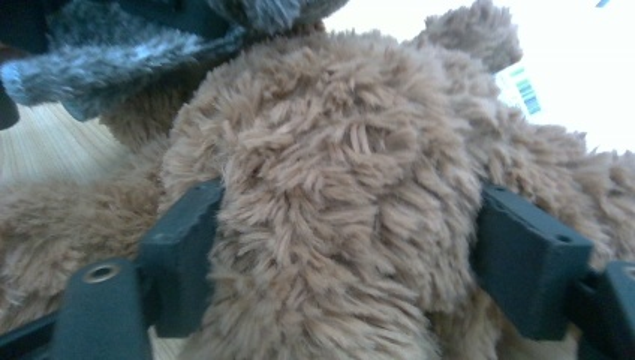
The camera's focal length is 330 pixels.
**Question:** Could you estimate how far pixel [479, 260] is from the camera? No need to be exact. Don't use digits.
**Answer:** Eight centimetres

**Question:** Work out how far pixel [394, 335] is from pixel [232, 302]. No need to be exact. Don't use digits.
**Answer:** Four centimetres

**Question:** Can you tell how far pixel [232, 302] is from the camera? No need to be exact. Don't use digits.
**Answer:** Seven centimetres

